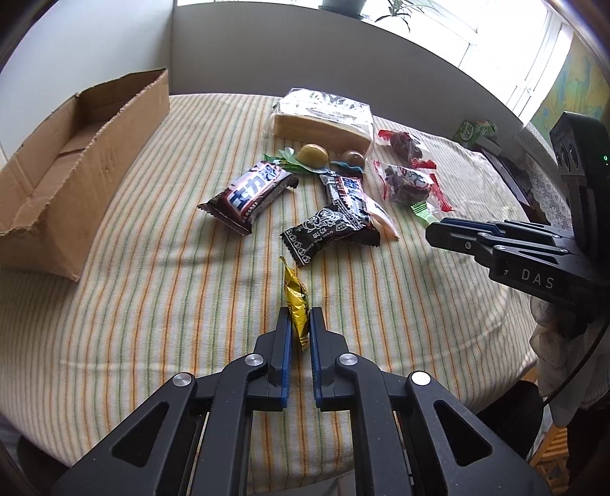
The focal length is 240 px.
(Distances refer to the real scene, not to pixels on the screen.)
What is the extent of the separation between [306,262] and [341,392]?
91 mm

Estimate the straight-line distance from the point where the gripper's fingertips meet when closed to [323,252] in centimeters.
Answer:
4.8

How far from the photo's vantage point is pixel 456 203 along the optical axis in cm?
24.6

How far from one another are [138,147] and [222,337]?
19.7 cm

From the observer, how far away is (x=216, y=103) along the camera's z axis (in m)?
0.252

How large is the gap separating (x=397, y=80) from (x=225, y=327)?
85.8 centimetres

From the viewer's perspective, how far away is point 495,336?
147 mm

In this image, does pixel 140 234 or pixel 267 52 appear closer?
pixel 140 234

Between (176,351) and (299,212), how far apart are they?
126 mm

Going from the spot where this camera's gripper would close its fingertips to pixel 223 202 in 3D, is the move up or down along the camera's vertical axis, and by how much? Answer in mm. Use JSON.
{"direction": "up", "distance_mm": 67}

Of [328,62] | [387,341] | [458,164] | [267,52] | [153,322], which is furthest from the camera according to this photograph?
[328,62]

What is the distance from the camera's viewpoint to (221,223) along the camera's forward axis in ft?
0.500

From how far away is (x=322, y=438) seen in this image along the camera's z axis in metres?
0.093

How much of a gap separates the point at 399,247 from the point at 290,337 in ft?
0.404

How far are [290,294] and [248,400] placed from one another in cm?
6.2

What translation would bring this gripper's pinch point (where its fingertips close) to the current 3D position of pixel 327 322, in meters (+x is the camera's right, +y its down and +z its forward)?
(0.016, 0.006, 0.002)

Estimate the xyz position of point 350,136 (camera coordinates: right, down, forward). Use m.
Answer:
(0.050, -0.119, 0.214)

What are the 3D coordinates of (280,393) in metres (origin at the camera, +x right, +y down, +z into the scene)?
(-0.007, 0.045, 0.066)

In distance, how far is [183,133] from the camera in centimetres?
20.8

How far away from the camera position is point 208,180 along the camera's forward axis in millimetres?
176

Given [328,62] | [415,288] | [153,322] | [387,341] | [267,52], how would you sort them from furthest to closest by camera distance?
1. [328,62]
2. [267,52]
3. [415,288]
4. [387,341]
5. [153,322]

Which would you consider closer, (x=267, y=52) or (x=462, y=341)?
(x=462, y=341)

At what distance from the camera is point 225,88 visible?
0.582 metres

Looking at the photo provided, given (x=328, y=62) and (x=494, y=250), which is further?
(x=328, y=62)

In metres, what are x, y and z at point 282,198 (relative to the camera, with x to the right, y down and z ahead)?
(-0.015, -0.044, 0.182)

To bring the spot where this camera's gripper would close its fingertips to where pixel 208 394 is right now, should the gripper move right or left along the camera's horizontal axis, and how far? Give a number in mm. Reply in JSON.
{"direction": "left", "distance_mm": 30}

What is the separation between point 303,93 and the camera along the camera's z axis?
0.236 m
